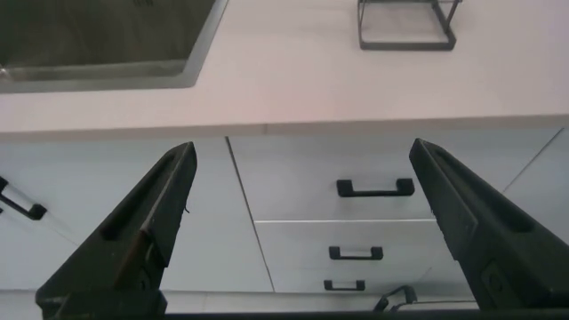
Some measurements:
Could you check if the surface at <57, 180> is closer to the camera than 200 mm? no
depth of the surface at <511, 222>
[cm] 8.1 cm
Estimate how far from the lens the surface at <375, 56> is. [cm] 35.1 cm
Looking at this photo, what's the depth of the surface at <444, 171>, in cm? 10.3 cm
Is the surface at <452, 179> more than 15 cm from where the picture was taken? no
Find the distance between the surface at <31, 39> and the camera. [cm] 66.9 cm
